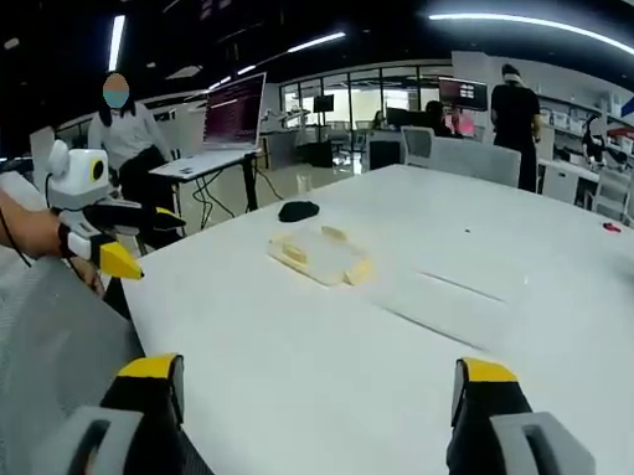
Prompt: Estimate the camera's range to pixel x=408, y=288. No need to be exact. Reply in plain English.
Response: From the lens, pixel x=408, y=288 is about 36 cm away.

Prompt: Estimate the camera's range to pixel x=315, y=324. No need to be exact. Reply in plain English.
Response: From the lens, pixel x=315, y=324 is about 31 cm away.

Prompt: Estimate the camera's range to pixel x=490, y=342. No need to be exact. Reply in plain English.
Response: From the lens, pixel x=490, y=342 is about 24 cm away.

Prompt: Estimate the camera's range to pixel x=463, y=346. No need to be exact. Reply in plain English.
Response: From the lens, pixel x=463, y=346 is about 25 cm away.

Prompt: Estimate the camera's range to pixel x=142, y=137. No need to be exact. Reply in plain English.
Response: From the lens, pixel x=142, y=137 is about 129 cm away.

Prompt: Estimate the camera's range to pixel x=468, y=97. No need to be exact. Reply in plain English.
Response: From the lens, pixel x=468, y=97 is about 222 cm away.

